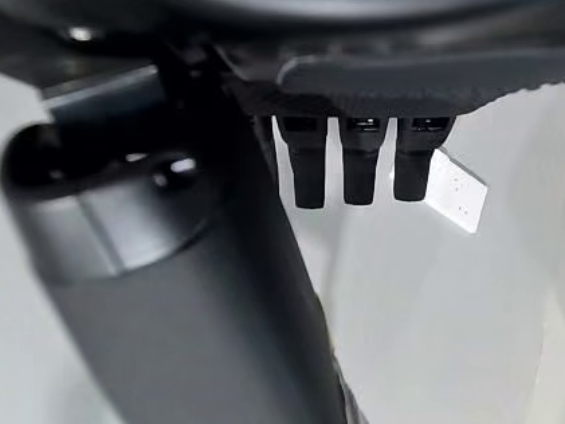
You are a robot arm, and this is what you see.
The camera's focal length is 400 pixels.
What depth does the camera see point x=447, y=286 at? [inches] Roughly 23.3 in
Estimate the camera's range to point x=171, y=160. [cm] Roughly 6.4 cm
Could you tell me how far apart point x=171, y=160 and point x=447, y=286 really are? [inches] Roughly 23.7 in
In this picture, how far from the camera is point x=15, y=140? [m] Roughly 0.068 m
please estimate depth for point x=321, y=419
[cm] Roughly 9.6 cm
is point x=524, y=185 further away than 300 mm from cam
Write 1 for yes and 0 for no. 1
